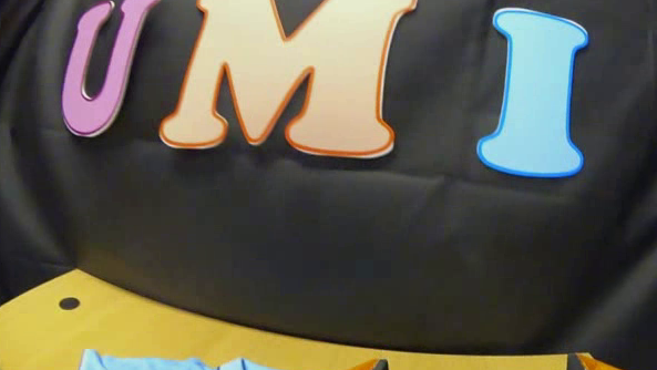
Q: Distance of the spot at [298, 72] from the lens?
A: 487 millimetres
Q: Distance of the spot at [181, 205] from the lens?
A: 550 millimetres
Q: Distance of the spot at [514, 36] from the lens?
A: 438 millimetres
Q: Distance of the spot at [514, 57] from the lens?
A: 440 millimetres
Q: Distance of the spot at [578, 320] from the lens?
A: 469 millimetres
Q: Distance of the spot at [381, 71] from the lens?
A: 471 millimetres
